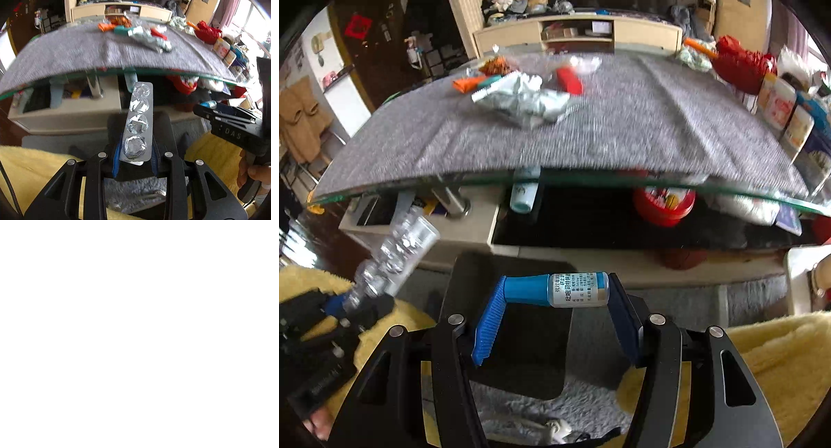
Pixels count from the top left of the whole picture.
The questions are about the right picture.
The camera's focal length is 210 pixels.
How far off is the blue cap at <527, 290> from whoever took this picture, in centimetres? 10.9 centimetres.
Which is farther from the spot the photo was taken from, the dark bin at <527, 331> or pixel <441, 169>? The dark bin at <527, 331>.
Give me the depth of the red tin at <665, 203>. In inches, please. 11.5 inches.
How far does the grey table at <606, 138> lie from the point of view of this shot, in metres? 0.183 metres.
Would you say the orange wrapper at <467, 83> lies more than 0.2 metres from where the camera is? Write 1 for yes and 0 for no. 1
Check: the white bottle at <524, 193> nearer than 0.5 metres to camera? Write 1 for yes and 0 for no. 1
